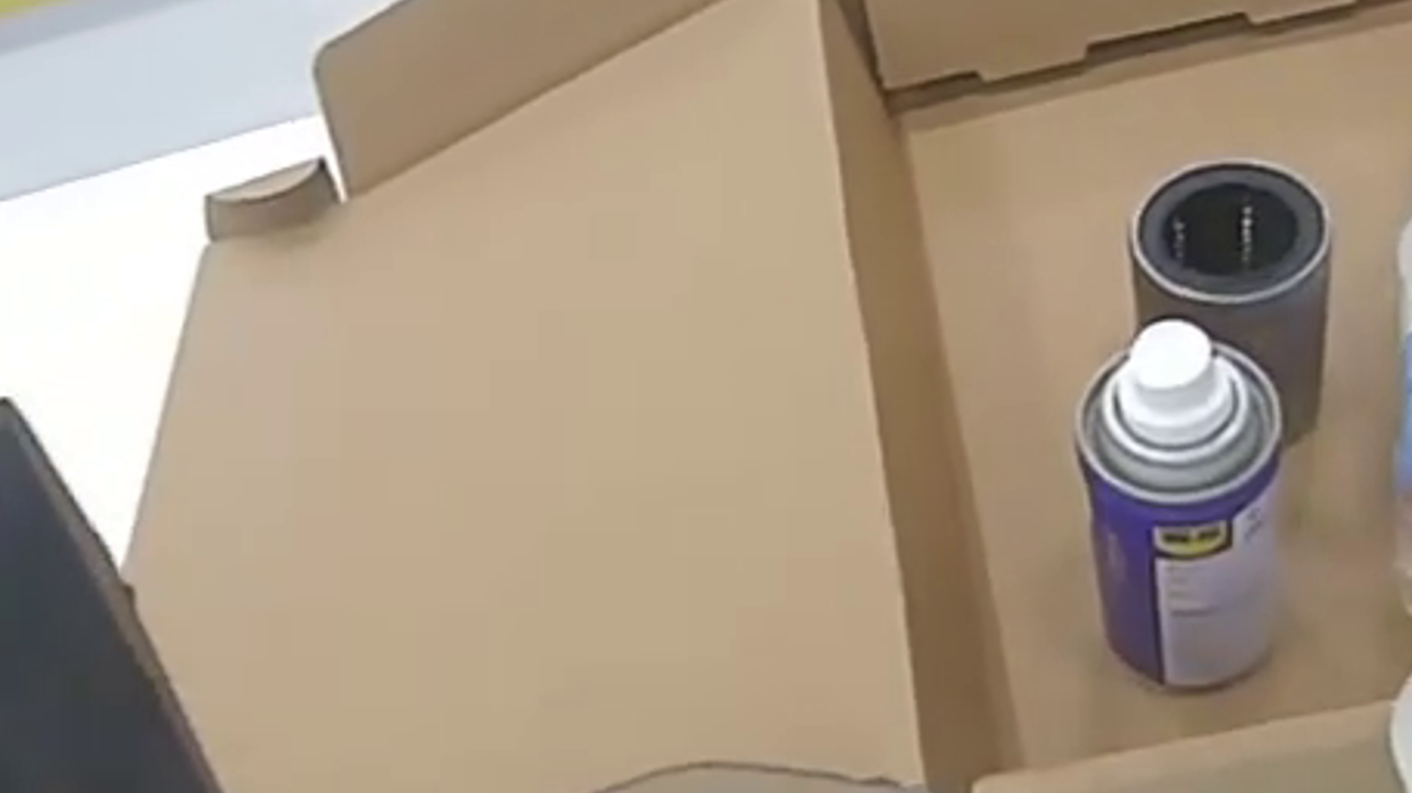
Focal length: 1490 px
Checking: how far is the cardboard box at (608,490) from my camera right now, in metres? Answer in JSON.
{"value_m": 0.407}

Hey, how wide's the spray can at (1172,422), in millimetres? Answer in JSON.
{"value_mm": 39}

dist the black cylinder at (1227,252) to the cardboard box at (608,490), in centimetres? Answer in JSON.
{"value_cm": 18.0}

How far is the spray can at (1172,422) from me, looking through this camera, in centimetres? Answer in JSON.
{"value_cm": 30.8}

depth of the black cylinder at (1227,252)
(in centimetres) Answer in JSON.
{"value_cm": 40.1}

